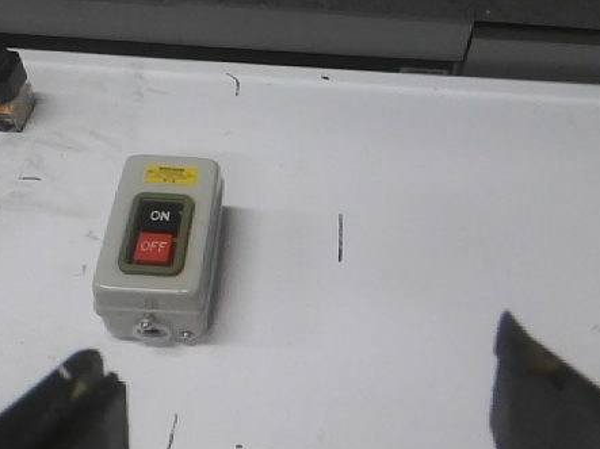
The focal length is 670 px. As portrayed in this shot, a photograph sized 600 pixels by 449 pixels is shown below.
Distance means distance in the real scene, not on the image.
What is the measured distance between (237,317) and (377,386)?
8.6 cm

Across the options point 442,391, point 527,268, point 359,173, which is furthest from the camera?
point 359,173

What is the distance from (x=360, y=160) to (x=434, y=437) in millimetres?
196

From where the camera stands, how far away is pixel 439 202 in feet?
1.453

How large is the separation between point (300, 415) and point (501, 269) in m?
0.156

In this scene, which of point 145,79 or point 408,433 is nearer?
point 408,433

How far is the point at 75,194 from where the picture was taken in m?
0.432

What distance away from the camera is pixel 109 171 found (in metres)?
0.446

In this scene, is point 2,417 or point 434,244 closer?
point 2,417

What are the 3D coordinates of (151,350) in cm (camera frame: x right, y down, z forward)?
(-8.1, 6.9, 36.6)

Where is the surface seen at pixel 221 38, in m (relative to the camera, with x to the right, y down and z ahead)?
(-0.061, -0.145, 0.516)

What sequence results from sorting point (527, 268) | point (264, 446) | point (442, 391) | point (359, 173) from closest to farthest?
1. point (264, 446)
2. point (442, 391)
3. point (527, 268)
4. point (359, 173)

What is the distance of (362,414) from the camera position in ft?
1.148

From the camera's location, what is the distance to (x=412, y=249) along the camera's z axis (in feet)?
1.370

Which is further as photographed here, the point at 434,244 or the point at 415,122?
the point at 415,122

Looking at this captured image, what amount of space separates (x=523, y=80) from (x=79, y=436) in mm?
502

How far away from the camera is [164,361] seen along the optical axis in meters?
0.362

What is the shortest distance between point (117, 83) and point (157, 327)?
0.227m

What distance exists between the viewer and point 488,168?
0.463 meters

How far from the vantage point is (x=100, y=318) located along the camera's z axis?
35.2 cm

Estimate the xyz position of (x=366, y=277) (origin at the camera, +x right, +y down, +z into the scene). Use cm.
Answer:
(4.0, 3.2, 40.3)

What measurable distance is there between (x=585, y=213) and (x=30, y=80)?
405 mm

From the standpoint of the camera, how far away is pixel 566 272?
1.352 feet
